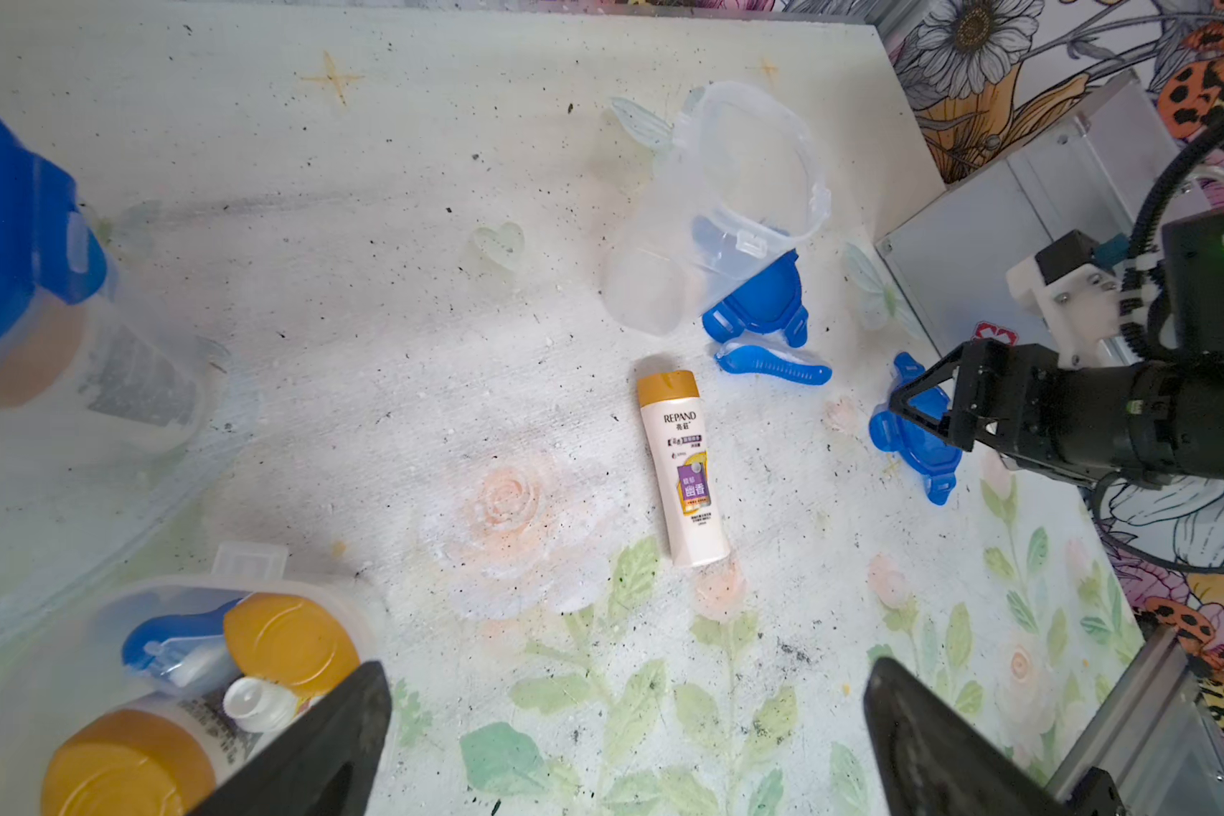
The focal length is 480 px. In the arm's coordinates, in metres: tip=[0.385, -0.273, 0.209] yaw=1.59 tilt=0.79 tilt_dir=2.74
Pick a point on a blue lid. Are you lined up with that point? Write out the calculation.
Blue lid: pixel (895, 435)
Spot straight below the gripper: (499, 593)
Offset right in the picture ~ 0.327 m
Offset up in the picture ~ 0.111 m
Picture right, in the arm's axes = (cos(yaw), sin(yaw)) = (cos(1.59), sin(1.59)) = (-0.019, 1.000)
Picture up, in the arm's axes = (-sin(yaw), cos(yaw)) = (-1.000, -0.019)
Move = offset right * picture right + offset up * picture up = 0.327 * (-0.019, 1.000) + 0.111 * (-1.000, -0.019) = (-0.117, 0.325) m
Target = tip + move = (0.385, -0.273) + (-0.117, 0.325) = (0.268, 0.052) m
Distance to move = sqrt((-0.117)**2 + 0.325**2) = 0.345 m
Lined up (within 0.02 m)? 0.345 >= 0.02, so no
